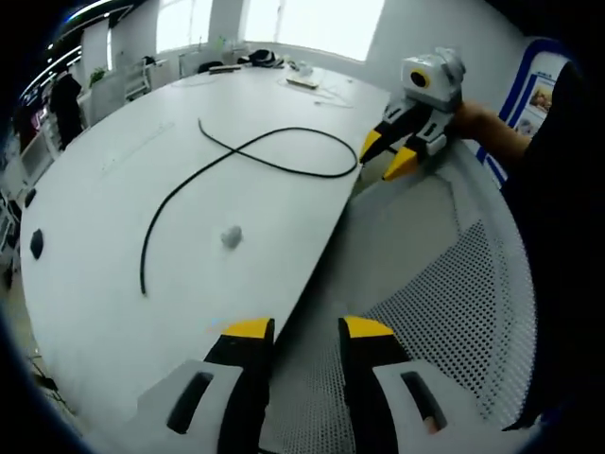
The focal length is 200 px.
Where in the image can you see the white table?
(113, 235)

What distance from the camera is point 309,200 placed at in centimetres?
36.3

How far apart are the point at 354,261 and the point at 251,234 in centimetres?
16.1

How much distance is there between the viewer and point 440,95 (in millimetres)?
149

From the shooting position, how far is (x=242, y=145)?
1.413 ft

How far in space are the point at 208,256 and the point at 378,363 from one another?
26.3cm

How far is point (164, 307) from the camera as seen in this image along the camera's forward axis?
20.4 cm

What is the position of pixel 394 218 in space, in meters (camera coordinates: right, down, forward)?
(0.127, -0.015, 0.267)

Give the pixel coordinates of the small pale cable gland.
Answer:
(231, 235)

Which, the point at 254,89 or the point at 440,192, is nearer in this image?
the point at 440,192

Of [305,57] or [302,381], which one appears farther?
[305,57]

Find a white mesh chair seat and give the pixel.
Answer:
[444,284]

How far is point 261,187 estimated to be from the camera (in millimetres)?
360

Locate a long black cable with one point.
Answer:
[274,160]

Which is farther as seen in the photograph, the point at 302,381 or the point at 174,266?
the point at 174,266

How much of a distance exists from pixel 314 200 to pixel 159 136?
483mm

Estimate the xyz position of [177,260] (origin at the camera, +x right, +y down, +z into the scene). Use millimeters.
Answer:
(-188, 47, 247)

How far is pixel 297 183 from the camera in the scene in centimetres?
38.4

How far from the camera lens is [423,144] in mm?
185

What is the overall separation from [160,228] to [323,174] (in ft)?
1.109

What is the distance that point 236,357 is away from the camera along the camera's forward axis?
67 mm
